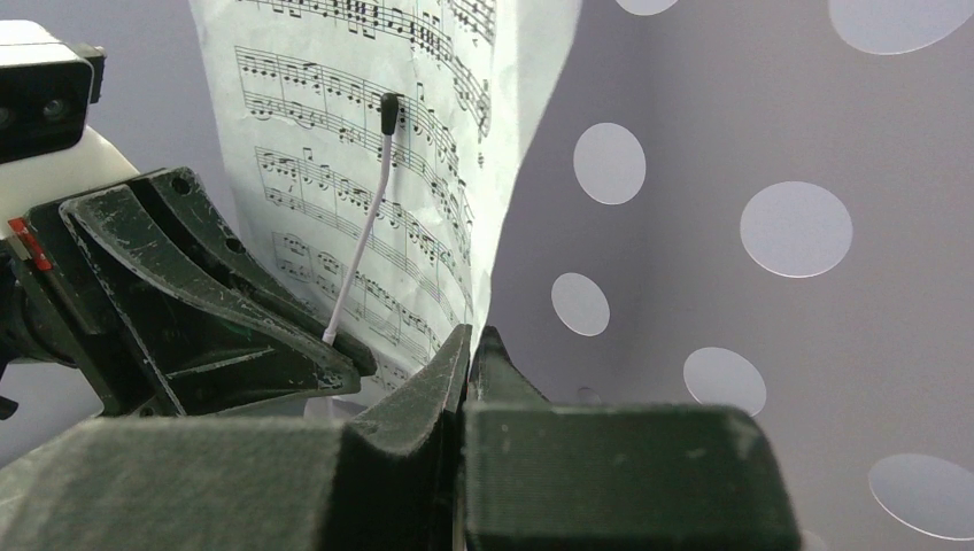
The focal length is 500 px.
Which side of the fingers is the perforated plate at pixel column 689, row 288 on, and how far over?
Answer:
52 mm to the right
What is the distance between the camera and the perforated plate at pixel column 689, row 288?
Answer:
about 118 mm
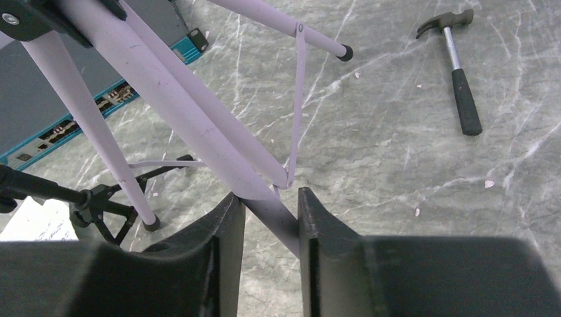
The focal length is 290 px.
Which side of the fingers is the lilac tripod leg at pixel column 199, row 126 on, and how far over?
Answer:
27 mm to the left
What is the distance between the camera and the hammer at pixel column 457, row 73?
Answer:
about 323 mm
